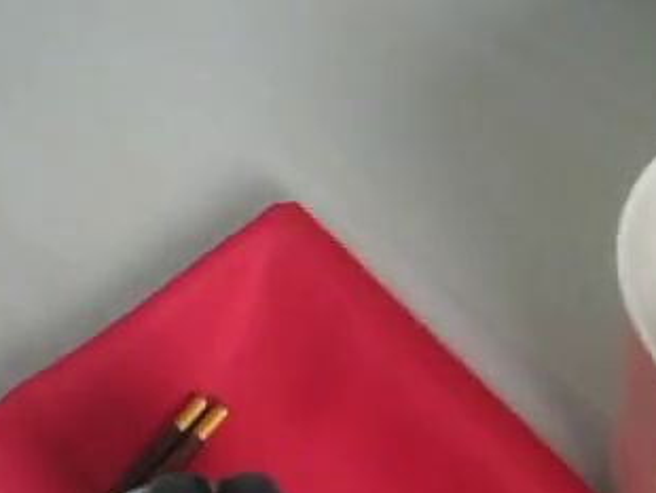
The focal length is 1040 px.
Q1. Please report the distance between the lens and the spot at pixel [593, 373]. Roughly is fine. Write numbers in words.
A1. sixteen inches

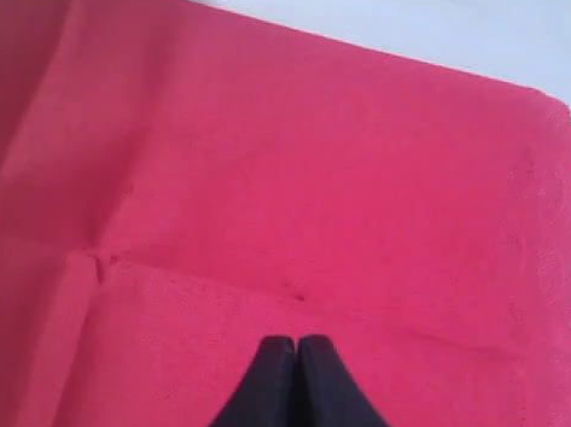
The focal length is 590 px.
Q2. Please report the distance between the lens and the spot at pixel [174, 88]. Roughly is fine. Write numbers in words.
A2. eleven inches

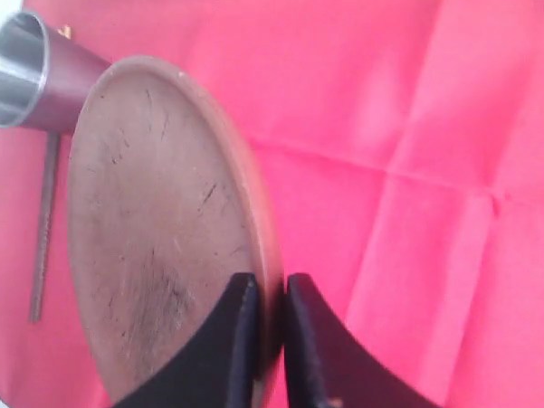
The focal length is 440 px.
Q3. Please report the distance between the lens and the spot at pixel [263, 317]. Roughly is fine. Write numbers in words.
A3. four inches

